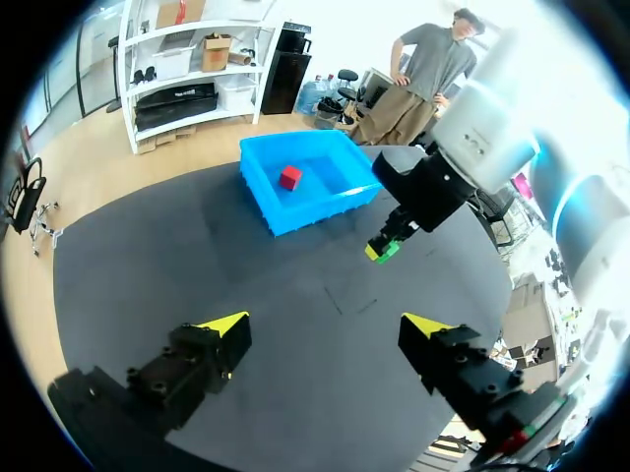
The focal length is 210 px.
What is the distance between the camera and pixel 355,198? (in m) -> 0.351
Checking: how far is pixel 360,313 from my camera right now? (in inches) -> 11.7
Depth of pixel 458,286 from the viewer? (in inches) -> 16.0
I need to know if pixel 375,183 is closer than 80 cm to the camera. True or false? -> True
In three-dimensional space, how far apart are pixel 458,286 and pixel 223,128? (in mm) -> 1834
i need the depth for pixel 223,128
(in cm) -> 138.9
